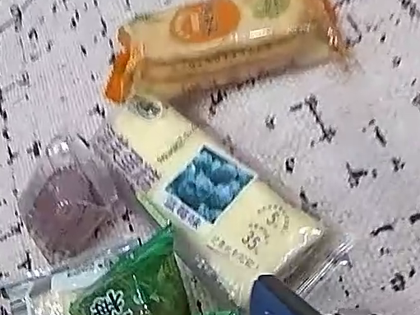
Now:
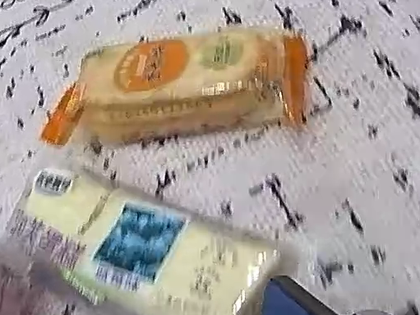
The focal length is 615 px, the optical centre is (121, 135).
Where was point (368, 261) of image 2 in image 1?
[389, 169]
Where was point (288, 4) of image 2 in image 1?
out of view
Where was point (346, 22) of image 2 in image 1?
out of view
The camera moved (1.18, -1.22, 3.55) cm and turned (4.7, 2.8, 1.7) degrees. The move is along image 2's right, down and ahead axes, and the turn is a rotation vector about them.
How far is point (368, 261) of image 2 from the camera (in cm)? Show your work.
Match in image 1: (389, 169)
Lens distortion: too large to triangulate
Depth by eye ≈ 17.3 cm
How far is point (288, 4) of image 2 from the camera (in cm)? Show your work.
Match in image 1: out of view, so can't triangulate
Depth by eye ≈ 24.6 cm
